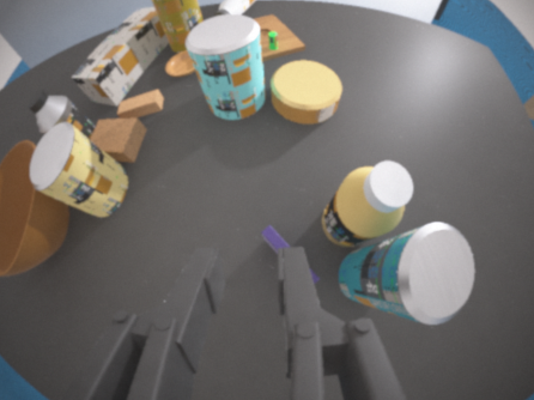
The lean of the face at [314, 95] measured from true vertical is 90 degrees.
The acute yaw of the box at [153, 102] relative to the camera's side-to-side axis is 9 degrees.
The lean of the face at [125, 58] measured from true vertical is 0 degrees.
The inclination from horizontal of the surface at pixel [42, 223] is 74 degrees.
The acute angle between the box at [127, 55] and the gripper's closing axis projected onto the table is 69 degrees.
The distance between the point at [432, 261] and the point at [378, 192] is 5.2 cm.
